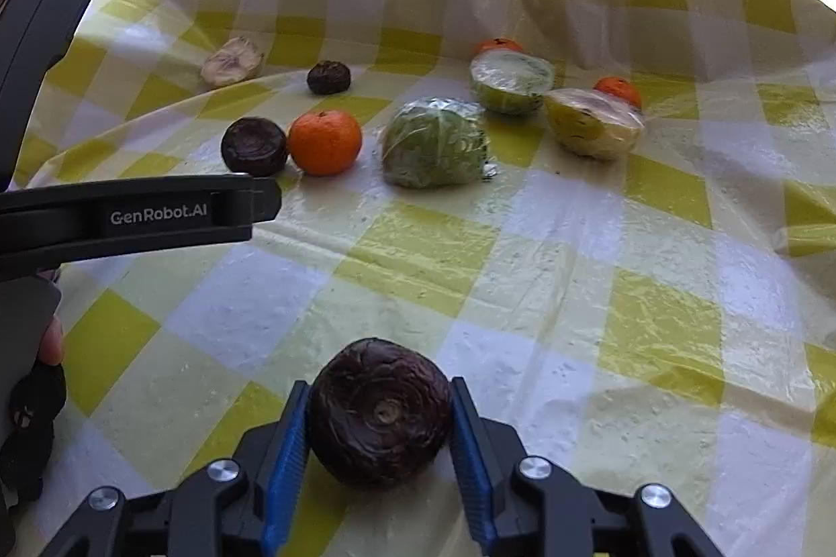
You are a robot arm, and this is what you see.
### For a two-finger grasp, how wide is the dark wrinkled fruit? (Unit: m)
0.041 metres.

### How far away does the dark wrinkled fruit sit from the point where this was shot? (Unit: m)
0.105 metres.

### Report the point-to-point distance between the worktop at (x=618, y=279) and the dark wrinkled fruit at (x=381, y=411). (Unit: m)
0.122 metres.

